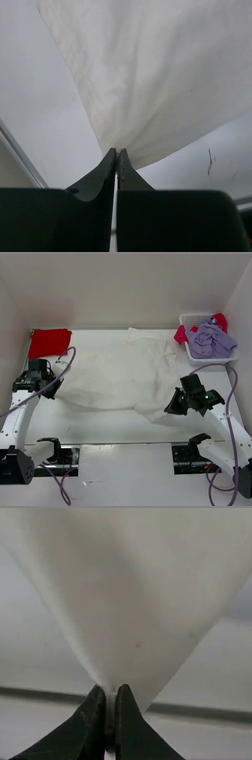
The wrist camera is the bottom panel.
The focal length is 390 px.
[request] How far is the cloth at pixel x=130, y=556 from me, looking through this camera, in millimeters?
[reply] Roughly 217 millimeters from the viewpoint.
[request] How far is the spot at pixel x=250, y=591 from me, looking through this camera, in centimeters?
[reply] I'd estimate 21.4 centimeters.
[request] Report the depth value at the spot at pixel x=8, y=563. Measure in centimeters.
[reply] 29.6 centimeters, roughly.
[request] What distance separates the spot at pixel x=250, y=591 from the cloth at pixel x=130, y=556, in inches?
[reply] Roughly 2.7 inches in a straight line.
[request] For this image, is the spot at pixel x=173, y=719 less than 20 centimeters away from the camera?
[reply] no
